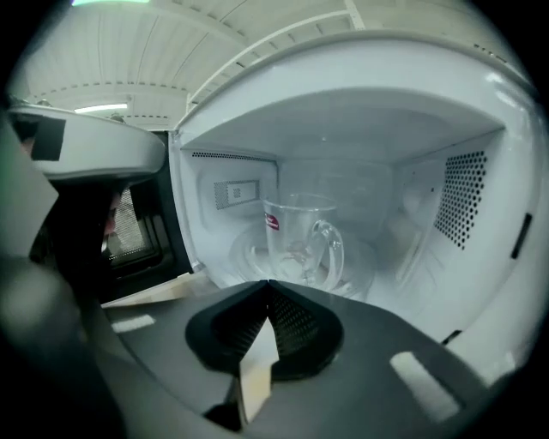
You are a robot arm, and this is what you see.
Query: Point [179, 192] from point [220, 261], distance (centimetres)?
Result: It comes to 12.5 centimetres.
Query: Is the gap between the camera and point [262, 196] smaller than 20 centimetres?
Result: no
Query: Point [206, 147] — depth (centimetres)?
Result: Maybe 15.8 centimetres.
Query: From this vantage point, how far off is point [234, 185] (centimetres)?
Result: 27.0 centimetres or so.
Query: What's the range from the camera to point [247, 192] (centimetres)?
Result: The camera is 30.7 centimetres from point [247, 192].
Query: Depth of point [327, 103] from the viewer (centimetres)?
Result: Estimated at 5.2 centimetres.
